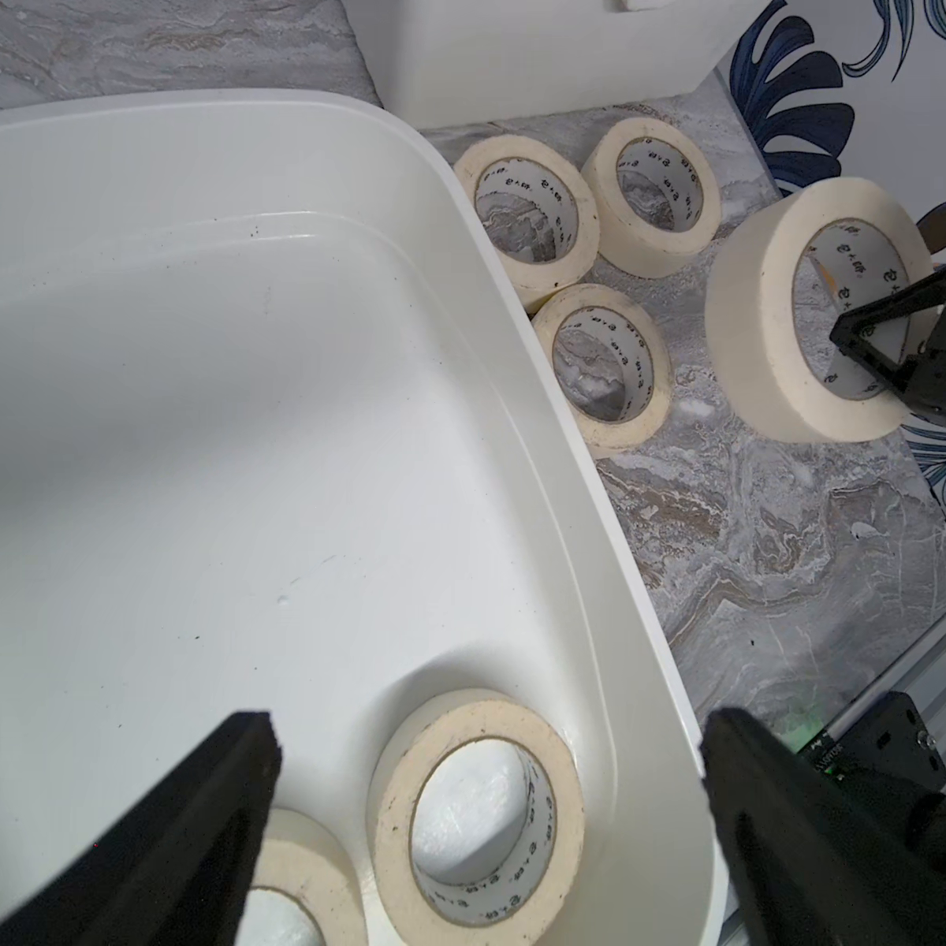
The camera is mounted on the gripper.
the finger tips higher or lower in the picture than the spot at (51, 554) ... Lower
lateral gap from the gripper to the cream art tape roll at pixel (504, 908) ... Right 0.007 m
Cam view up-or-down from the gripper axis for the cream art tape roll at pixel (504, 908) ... Down
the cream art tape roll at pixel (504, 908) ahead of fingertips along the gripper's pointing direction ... 0.079 m
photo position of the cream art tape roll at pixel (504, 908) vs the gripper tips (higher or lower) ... Lower
